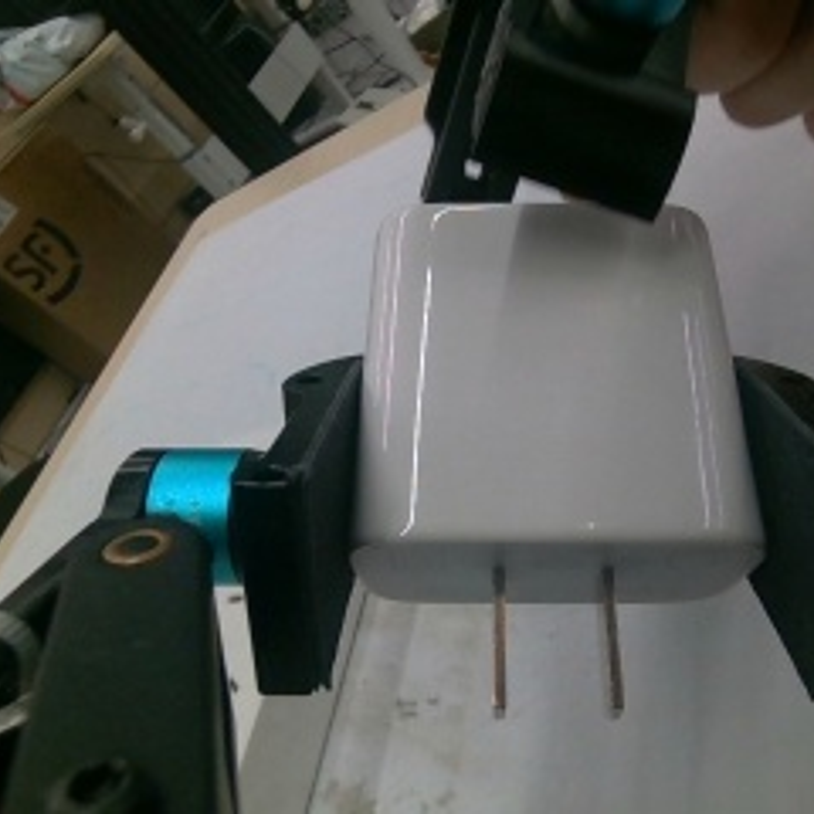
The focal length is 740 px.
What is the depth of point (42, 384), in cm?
279.5
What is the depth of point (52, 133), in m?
2.726
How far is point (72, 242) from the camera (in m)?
2.725
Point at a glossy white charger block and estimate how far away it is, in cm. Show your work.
Pixel: (554, 449)
Edges: (364, 403), (737, 403)
Span in the image = 737 - 364 = 373 px
Actual span ≈ 4.6 cm
Depth = focal length × actual span / span in the image = 740 × 4.6 / 373 = 9.1 cm
